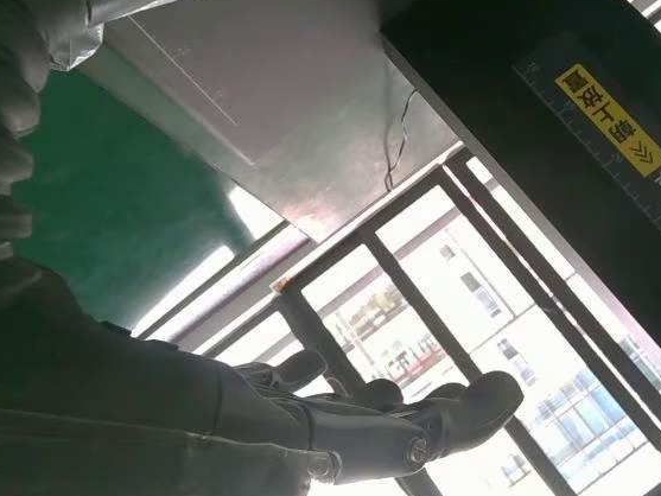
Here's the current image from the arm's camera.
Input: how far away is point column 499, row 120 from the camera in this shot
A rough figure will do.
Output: ~0.36 m.
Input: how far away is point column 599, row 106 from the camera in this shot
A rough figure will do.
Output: ~0.34 m.
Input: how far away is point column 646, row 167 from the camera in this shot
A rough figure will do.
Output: ~0.32 m.
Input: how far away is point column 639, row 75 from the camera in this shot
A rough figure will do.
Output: ~0.34 m.
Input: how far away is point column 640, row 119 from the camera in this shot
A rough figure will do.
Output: ~0.33 m.
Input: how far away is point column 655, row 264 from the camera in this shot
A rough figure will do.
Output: ~0.31 m.
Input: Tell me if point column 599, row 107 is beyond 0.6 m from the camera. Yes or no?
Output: No.
